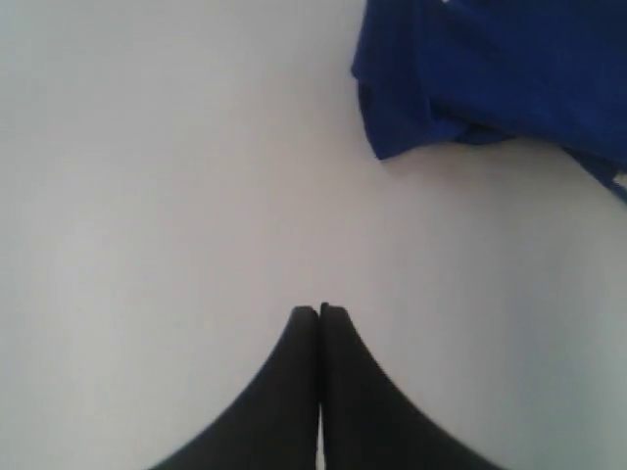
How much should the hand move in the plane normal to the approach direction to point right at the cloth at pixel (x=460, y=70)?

The in-plane displacement from the gripper axis to the cloth at pixel (x=460, y=70) amounts to 8.8 cm right and 5.0 cm up.

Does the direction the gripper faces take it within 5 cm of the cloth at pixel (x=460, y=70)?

no

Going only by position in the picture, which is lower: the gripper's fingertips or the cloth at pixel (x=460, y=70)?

The gripper's fingertips are lower in the picture.

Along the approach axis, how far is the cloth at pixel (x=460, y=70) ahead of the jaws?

Along the gripper's pointing direction, the cloth at pixel (x=460, y=70) lies ahead of the fingertips by 20.4 cm.

